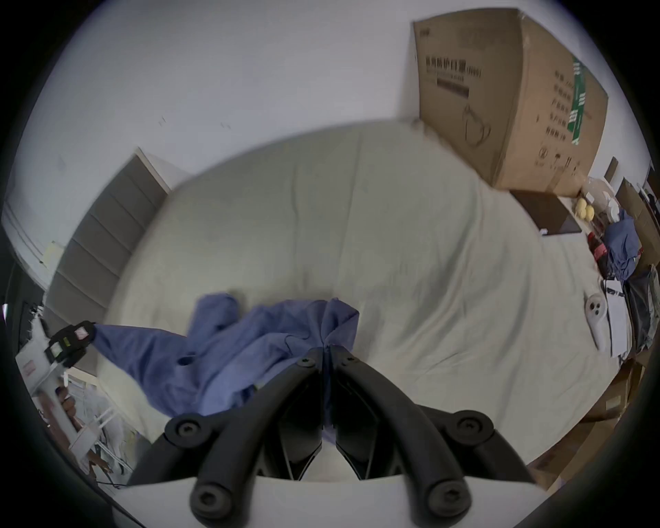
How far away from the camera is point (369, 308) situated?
0.283 meters

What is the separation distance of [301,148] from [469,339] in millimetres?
715

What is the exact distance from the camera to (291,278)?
0.334 m

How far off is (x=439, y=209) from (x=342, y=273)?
24.6 centimetres

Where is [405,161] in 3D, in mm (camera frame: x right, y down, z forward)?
(209, -287, 468)

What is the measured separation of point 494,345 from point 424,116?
0.929m

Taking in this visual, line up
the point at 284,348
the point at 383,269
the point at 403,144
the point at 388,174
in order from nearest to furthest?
the point at 284,348, the point at 383,269, the point at 388,174, the point at 403,144

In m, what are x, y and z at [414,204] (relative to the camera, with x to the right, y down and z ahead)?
(0.177, -0.126, 0.374)

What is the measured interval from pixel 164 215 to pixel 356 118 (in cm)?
96.2

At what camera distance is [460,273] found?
28.0 cm

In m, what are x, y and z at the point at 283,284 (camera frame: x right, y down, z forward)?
(-0.080, 0.034, 0.332)

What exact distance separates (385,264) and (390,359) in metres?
0.152

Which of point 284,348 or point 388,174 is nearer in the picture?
point 284,348

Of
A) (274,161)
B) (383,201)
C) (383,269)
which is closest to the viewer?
(383,269)

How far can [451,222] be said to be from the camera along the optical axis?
0.334m

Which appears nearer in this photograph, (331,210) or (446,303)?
(446,303)

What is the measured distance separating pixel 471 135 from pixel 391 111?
468mm

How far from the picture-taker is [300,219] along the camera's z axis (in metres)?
0.407

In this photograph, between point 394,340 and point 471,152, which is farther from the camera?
point 471,152

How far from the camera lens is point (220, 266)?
385mm

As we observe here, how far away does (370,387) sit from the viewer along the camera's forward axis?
0.065 meters

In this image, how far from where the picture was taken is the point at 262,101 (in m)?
0.643

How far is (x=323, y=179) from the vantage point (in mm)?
472
